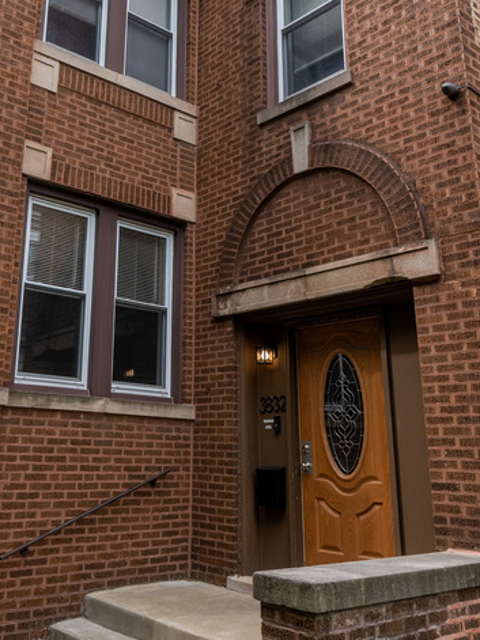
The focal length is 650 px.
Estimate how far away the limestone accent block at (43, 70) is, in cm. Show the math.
Endpoints: (45, 55), (45, 90)
Real size ≈ 32.2 cm
Apparent size = 90 − 55 = 35 px
Distance = focal length × real size ÷ apparent size = 650 × 32.2 ÷ 35 = 598.0 cm
